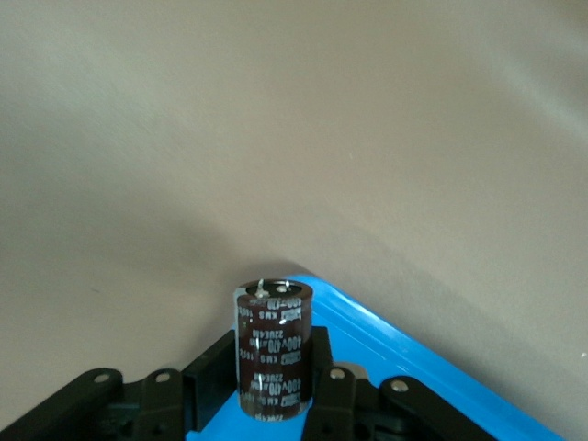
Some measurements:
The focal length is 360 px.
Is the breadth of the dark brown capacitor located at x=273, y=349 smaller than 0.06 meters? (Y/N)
Y
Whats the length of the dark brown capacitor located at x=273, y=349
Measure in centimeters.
roughly 5.2 centimeters
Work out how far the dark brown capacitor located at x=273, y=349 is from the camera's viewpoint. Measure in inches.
roughly 5.0 inches
